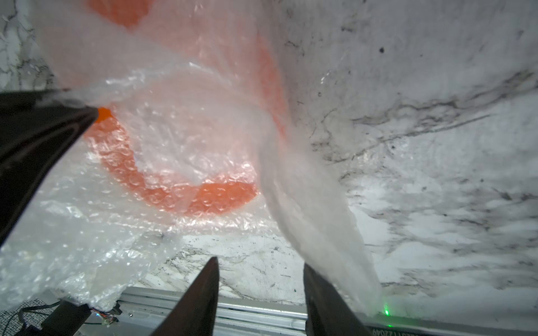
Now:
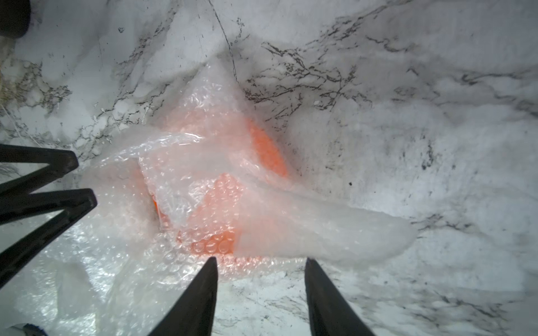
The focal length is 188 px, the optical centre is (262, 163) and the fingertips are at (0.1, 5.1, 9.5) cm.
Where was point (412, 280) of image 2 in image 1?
[462, 180]
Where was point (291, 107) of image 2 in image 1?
out of view
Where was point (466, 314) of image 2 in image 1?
[531, 209]
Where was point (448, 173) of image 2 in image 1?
out of view
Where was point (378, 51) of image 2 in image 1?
out of view
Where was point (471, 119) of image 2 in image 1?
out of view
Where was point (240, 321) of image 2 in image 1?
[249, 256]
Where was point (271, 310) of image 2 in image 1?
[281, 240]
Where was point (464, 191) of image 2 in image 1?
out of view
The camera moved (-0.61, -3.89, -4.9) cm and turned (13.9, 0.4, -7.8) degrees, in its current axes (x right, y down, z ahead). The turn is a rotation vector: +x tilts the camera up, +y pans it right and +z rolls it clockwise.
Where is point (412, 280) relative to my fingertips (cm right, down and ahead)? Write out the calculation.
In image 1: (462, 180)
Lens distortion: small
Without the rotation = (462, 180) rotated by (-13.9, -0.4, 7.8) degrees = (466, 257)
Disparity in x = 466 - 412 = 54 px
Pixels from centre = 466 - 262 = 204 px
Depth = (focal length * move right - pixels from centre * move ahead) / disparity = (188 * (-0.61) - 204 * (-4.9)) / 54 = (-114.68 - (-999.6)) / 54 = 884.92 / 54 = 16.4 cm
Right of the camera: about 13.1 cm
Down from the camera: about 9.6 cm
From the fingertips = (right, down, depth) - fingertips = (13.1, 9.6, 16.4) - (0.1, 5.1, 9.5) = (13.0, 4.5, 6.9) cm
Between the fingers? no
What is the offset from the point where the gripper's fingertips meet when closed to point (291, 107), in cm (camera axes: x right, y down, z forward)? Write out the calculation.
In image 1: out of view, so can't triangulate
Estimated depth: about 16.7 cm
Right of the camera: about 2.6 cm
Down from the camera: about -4.6 cm
From the fingertips = (right, down, depth) - fingertips = (2.6, -4.6, 16.7) - (0.1, 5.1, 9.5) = (2.5, -9.7, 7.2) cm
Between the fingers? no
